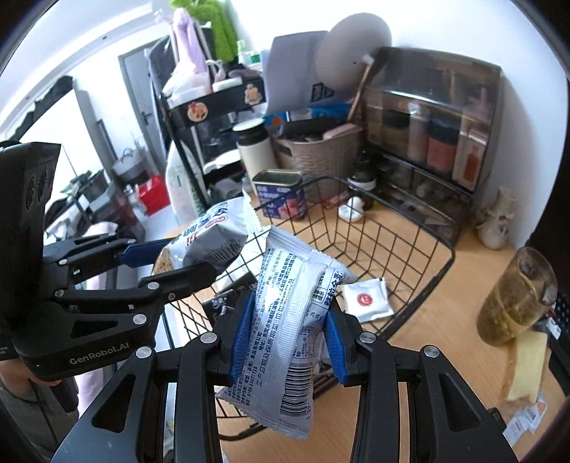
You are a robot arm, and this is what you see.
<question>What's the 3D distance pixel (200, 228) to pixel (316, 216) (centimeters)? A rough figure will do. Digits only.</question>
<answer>33</answer>
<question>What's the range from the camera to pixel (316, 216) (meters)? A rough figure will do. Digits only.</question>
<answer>0.43</answer>
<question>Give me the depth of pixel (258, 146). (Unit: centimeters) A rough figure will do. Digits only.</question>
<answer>41</answer>
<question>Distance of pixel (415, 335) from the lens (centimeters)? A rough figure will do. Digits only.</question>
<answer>23</answer>
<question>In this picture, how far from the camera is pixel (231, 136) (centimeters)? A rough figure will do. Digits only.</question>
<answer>87</answer>
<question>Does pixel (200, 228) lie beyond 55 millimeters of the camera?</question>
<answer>Yes</answer>
